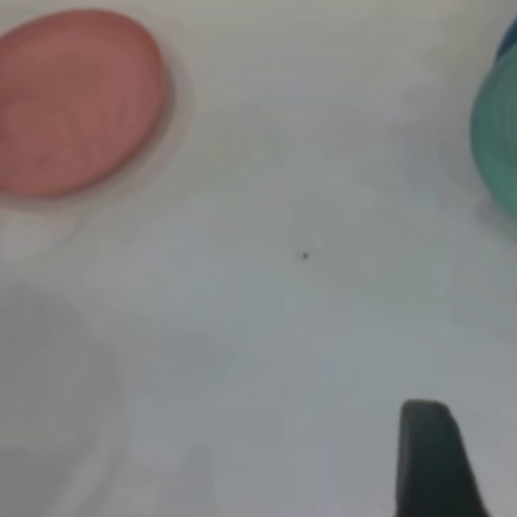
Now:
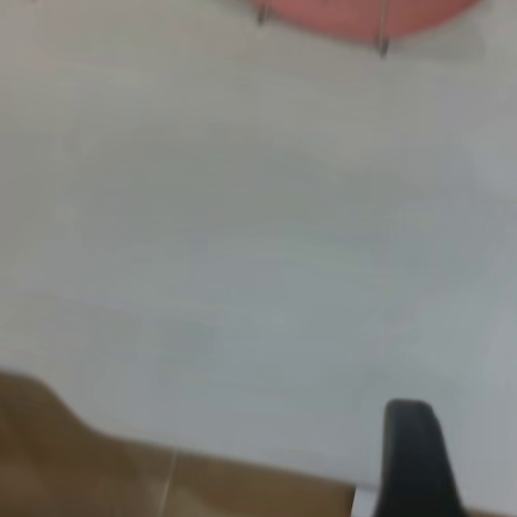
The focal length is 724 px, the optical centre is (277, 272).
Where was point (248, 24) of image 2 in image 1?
[513, 300]
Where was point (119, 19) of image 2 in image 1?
[379, 284]
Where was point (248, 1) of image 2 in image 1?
[515, 276]
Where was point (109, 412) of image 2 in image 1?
out of view
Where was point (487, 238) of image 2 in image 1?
out of view
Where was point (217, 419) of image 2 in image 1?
out of view
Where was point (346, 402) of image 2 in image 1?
out of view
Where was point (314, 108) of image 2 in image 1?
out of view
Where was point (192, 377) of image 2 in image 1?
out of view
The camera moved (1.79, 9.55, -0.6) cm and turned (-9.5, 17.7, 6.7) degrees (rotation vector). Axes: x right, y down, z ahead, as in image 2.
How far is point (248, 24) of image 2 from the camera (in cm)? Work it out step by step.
Same point in image 1: (513, 300)
Lens distortion: small
Corrected for the turn = (513, 300) rotated by (9.5, -17.7, -6.7) degrees = (277, 166)
Disparity in y = 166 - 24 = 142 px
Pixels from centre = 166 - 272 = -106 px
Depth = (focal length × move down - pixels from centre × move ahead) / disparity = (724 × 9.55 - (-106) × (-0.6)) / 142 = (6914.2 - 63.6) / 142 = 6850.6 / 142 = 48.2 cm
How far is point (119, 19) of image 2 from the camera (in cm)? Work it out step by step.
Same point in image 1: (379, 284)
Lens distortion: small
Corrected for the turn = (379, 284) rotated by (9.5, -17.7, -6.7) degrees = (147, 163)
Disparity in y = 163 - 19 = 144 px
Pixels from centre = 163 - 272 = -109 px
Depth = (focal length × move down - pixels from centre × move ahead) / disparity = (724 × 9.55 - (-109) × (-0.6)) / 144 = (6914.2 - 65.4) / 144 = 6848.8 / 144 = 47.6 cm
